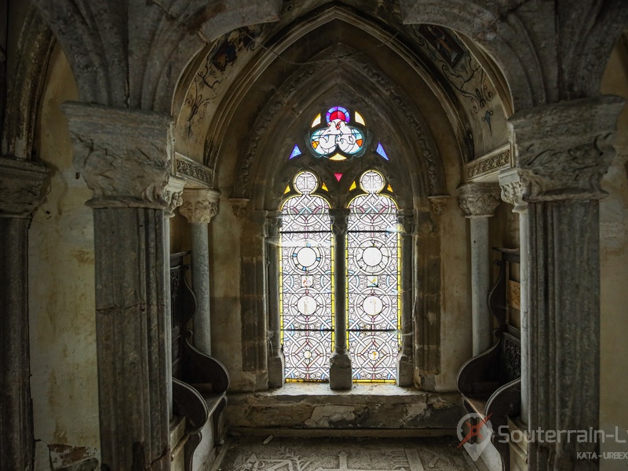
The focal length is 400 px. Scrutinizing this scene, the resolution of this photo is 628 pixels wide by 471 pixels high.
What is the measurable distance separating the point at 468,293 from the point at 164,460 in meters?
3.54

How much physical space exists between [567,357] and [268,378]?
11.7 ft

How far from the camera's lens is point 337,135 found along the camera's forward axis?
4.83 metres

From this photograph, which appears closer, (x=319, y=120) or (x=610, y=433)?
(x=610, y=433)

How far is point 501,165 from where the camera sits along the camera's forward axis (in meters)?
3.46

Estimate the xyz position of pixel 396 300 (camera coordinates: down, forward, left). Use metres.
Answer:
(0.80, 4.89, -1.02)

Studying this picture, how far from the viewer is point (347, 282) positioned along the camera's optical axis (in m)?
4.93

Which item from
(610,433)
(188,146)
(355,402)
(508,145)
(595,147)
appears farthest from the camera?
(355,402)

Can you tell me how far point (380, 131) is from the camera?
4752 millimetres

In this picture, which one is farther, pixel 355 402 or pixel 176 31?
pixel 355 402

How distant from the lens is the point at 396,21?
3826 millimetres

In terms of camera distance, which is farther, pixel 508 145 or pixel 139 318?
pixel 508 145

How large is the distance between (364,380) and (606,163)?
380cm

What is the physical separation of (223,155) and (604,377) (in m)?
4.06

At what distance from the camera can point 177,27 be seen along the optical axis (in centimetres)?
199

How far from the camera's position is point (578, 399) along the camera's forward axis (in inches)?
76.3

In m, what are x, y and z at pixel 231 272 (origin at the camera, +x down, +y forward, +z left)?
(0.44, 4.68, 0.98)

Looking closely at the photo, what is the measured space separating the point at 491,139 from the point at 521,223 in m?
0.99

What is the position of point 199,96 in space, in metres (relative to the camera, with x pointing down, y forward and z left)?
(-1.31, 3.75, 1.08)

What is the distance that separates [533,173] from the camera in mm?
1929

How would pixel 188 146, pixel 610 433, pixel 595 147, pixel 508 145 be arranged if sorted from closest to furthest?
pixel 595 147 → pixel 610 433 → pixel 508 145 → pixel 188 146

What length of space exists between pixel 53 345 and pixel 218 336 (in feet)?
6.91

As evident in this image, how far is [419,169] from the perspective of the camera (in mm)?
4561
